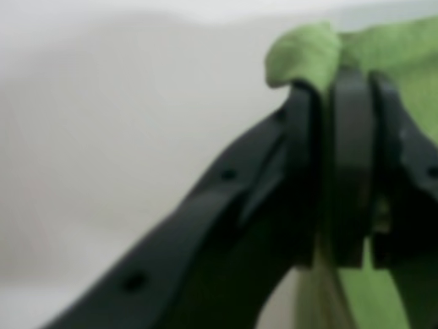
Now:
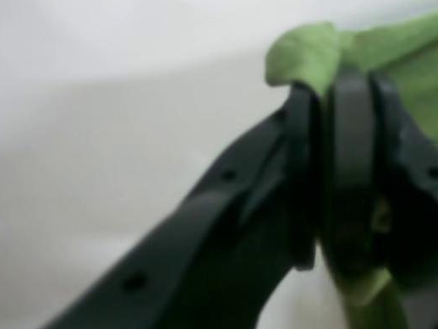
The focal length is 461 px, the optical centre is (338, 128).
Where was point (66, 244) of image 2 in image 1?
[5, 201]
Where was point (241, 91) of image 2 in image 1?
[281, 27]
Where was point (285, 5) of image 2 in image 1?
out of view
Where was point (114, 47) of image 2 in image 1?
out of view
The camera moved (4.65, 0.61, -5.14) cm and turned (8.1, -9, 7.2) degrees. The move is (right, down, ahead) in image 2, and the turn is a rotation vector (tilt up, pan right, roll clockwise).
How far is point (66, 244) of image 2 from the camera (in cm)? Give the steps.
Same point in image 1: (5, 201)
Lens distortion: small
Corrected for the turn = (5, 201) rotated by (-8.1, 9, -7.2) degrees = (109, 295)
Disparity in y = 295 - 244 = 51 px
Pixels from centre = 295 - 128 = 167 px
Depth = (focal length * move down - pixels from centre * move ahead) / disparity = (461 * 0.61 - 167 * (-5.14)) / 51 = (281.21 - (-858.38)) / 51 = 1139.59 / 51 = 22.3 cm
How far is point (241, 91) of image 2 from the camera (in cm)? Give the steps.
Same point in image 1: (281, 27)
Lens distortion: small
Corrected for the turn = (281, 27) rotated by (-8.1, 9, -7.2) degrees = (346, 97)
Disparity in x = 346 - 241 = 105 px
Pixels from centre = 346 - 338 = 8 px
Depth = (focal length * move right - pixels from centre * move ahead) / disparity = (461 * 4.65 - 8 * (-5.14)) / 105 = (2143.65 - (-41.12)) / 105 = 2184.77 / 105 = 20.8 cm
